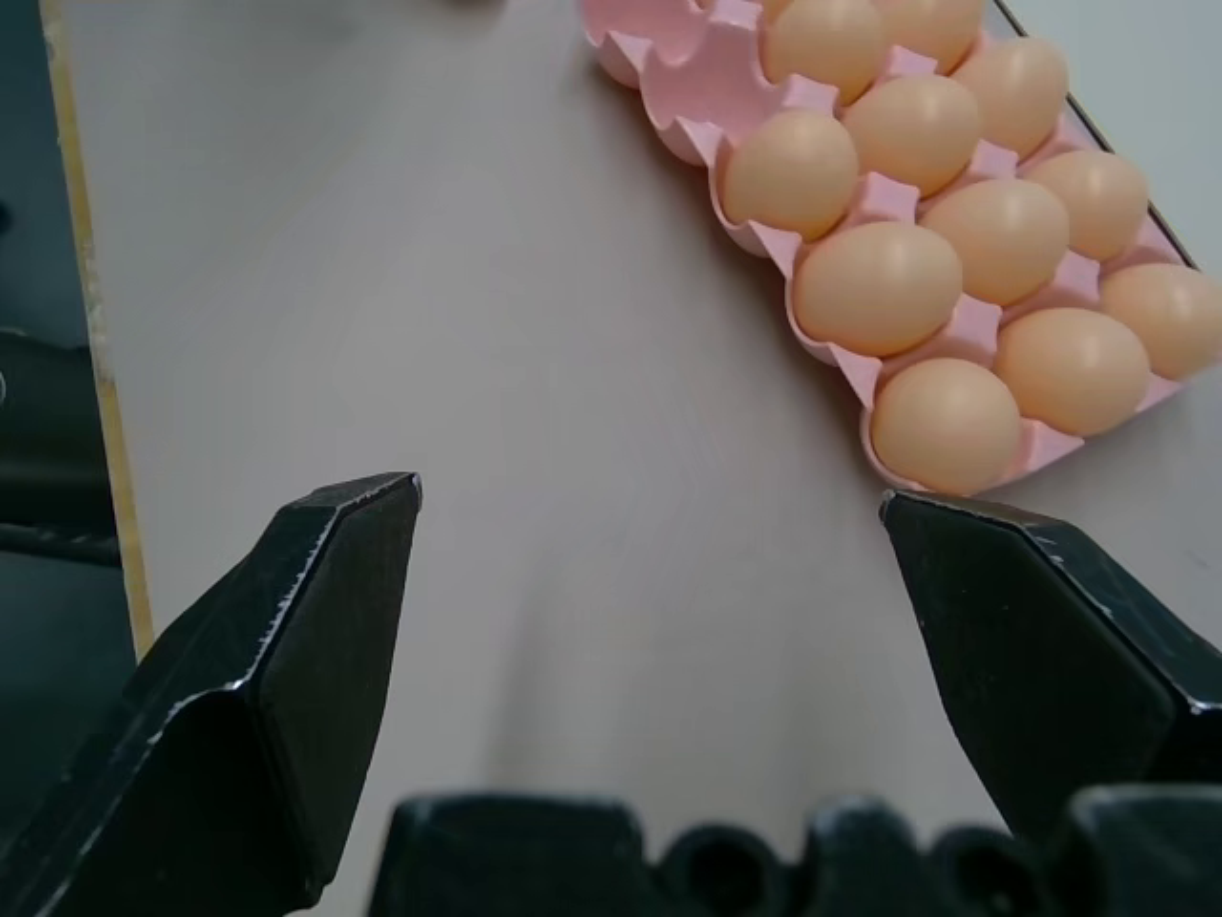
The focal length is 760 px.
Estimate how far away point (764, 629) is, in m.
0.208
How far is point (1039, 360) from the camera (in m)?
0.218
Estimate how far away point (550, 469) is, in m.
0.218
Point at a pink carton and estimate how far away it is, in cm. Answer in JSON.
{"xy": [690, 56], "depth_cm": 26.3}
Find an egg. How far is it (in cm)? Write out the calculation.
Pixel: (944, 425)
Edge pixels: (871, 426), (1020, 426)
Size in the image = 1020 − 871 = 149 px
True size ≈ 3.9 cm
Distance = focal length × true size / size in the image = 760 × 3.9 / 149 = 19.9 cm
